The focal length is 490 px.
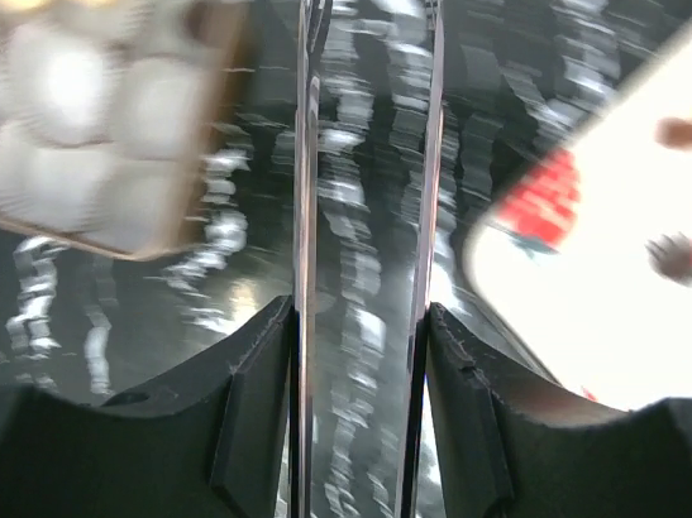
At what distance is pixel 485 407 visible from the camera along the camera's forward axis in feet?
0.25

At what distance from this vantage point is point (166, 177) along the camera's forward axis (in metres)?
0.34

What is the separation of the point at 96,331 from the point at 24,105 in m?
0.16

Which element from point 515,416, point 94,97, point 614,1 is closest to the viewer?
point 515,416

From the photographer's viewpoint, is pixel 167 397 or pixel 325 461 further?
pixel 325 461

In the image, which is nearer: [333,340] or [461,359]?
[461,359]

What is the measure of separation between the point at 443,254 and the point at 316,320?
0.10 metres

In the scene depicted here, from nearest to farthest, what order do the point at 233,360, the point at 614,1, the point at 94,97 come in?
the point at 233,360 → the point at 94,97 → the point at 614,1

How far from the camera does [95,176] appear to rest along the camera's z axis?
327 millimetres

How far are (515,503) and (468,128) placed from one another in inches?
12.79

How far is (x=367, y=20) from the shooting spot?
0.35 metres

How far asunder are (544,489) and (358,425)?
33.1 cm

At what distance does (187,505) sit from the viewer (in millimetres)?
66

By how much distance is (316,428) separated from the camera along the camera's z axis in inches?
14.63

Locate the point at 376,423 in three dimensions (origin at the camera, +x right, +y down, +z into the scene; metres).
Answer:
(0.023, 0.124, 0.373)

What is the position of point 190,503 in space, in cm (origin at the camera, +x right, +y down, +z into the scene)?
(-2.0, 3.2, 6.6)

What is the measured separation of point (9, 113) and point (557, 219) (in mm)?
378

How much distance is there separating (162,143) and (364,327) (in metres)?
0.19

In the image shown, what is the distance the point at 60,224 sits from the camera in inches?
12.99

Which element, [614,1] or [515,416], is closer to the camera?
[515,416]

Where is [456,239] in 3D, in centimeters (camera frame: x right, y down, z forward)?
(8.1, -1.4, 35.8)

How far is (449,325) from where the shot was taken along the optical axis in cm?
11.9

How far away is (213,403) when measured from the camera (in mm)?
72
